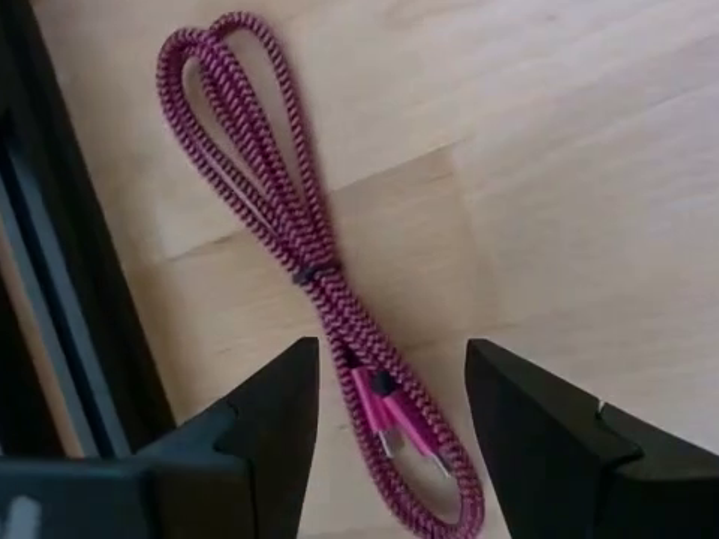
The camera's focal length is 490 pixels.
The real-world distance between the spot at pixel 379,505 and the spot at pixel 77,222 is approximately 11.7 cm.
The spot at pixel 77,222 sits 13.3 cm from the camera.
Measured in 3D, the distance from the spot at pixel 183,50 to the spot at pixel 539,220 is 10.1 cm.
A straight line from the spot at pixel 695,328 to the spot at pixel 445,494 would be 7.2 cm long.
